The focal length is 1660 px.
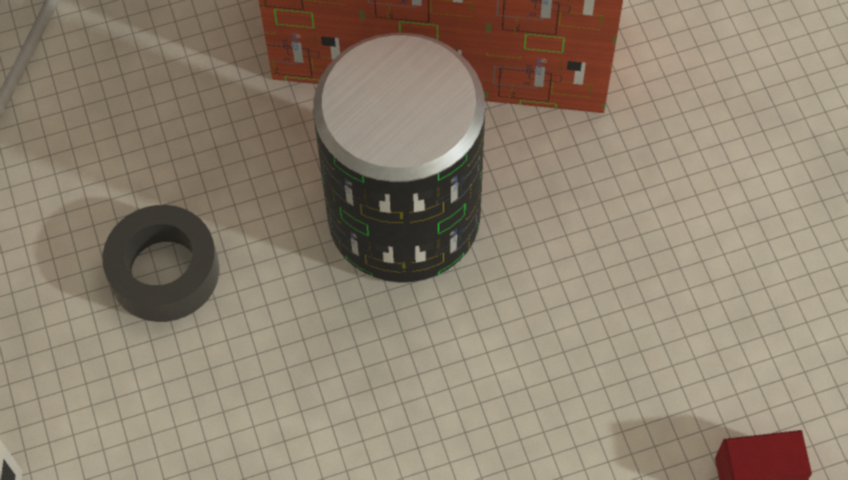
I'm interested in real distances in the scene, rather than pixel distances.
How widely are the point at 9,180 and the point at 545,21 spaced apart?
0.28 meters

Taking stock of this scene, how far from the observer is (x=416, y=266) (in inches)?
30.42

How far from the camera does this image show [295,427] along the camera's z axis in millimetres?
760

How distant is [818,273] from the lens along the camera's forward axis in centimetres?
79.2

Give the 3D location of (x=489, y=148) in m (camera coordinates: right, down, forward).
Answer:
(0.033, -0.045, 0.825)

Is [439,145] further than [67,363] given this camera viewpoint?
No

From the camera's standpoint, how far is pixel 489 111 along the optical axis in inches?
32.85

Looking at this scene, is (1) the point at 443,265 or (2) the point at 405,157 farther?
(1) the point at 443,265

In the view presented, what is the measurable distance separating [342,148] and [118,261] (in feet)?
0.47

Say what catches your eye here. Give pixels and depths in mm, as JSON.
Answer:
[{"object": "can", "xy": [401, 155], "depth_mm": 697}]

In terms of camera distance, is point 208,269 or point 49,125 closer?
point 208,269

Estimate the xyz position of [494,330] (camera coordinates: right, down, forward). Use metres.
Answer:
(0.033, 0.043, 0.781)

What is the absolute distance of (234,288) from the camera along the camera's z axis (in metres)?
0.79

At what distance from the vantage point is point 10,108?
838mm

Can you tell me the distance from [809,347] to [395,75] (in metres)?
0.23

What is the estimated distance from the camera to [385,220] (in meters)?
0.73

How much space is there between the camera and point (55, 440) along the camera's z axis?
759 mm

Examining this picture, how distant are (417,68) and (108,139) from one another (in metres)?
0.19
